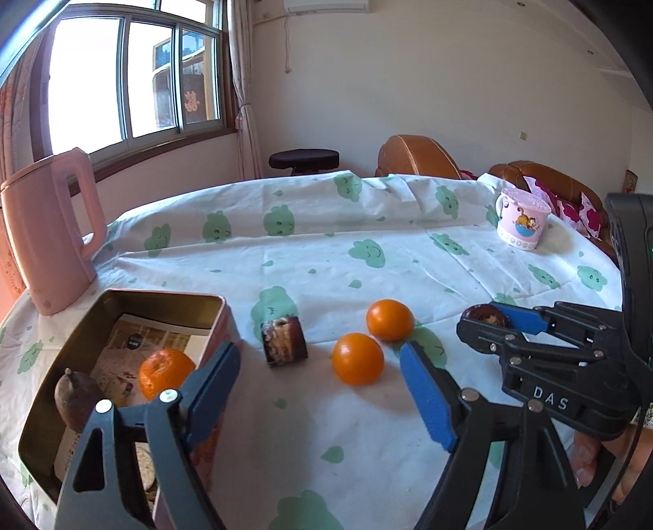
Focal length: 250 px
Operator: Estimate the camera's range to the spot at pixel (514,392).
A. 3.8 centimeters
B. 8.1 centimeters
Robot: B
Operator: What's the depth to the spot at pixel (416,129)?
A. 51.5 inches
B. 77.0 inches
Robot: B
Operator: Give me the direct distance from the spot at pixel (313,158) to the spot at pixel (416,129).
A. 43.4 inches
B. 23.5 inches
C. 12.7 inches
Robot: A
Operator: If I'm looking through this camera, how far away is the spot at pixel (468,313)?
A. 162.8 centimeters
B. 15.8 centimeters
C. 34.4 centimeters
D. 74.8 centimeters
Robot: B
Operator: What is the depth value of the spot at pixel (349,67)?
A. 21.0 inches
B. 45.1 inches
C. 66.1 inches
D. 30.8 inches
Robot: C
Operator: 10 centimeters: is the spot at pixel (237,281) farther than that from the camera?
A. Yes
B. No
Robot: A
